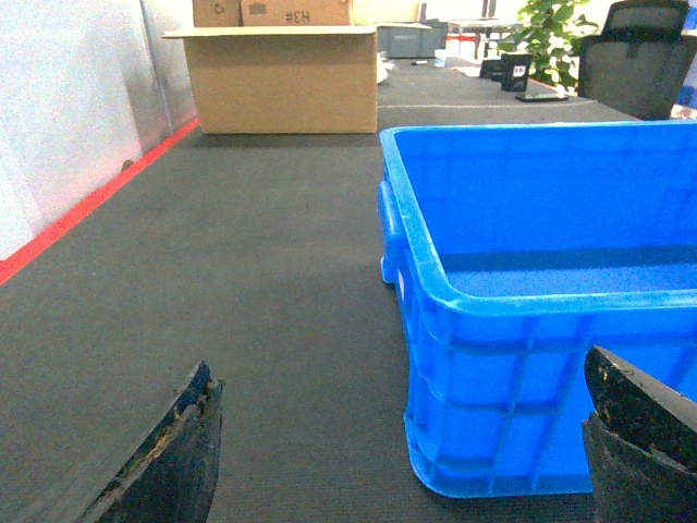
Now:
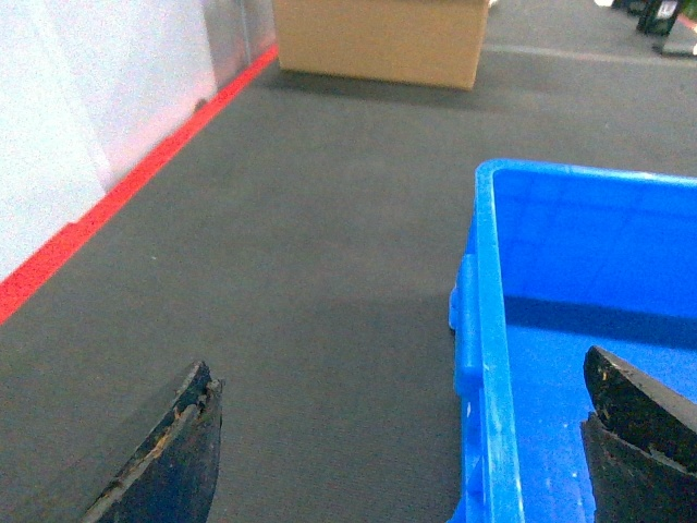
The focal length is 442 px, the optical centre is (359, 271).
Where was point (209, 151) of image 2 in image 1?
[140, 195]
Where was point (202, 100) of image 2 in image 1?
[128, 161]
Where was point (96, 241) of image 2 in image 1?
[29, 269]
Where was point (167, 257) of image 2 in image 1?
[107, 273]
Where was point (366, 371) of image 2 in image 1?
[314, 323]
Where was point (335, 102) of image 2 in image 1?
[257, 151]
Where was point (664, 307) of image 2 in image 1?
[556, 243]
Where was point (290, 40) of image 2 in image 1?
[208, 105]
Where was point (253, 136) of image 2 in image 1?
[182, 180]
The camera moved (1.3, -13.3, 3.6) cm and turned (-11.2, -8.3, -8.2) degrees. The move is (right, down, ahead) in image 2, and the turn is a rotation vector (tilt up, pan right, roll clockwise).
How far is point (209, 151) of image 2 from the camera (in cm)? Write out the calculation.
In image 1: (140, 195)
Lens distortion: small
With the camera's turn undone = (140, 195) rotated by (11.2, 8.3, 8.2) degrees = (223, 82)
Disparity in y = 82 - 151 = -69 px
Pixels from centre = 82 - 271 = -189 px
Depth = (focal length * move down - pixels from centre * move ahead) / disparity = (442 * (-13.3) - (-189) * 3.6) / (-69) = (-5878.6 - (-680.4)) / (-69) = -5198.2 / (-69) = 75.3 cm
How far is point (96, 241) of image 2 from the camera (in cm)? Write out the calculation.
In image 1: (29, 269)
Lens distortion: small
With the camera's turn undone = (29, 269) rotated by (11.2, 8.3, 8.2) degrees = (121, 145)
Disparity in y = 145 - 241 = -96 px
Pixels from centre = 145 - 271 = -126 px
Depth = (focal length * move down - pixels from centre * move ahead) / disparity = (442 * (-13.3) - (-126) * 3.6) / (-96) = (-5878.6 - (-453.6)) / (-96) = -5425 / (-96) = 56.5 cm
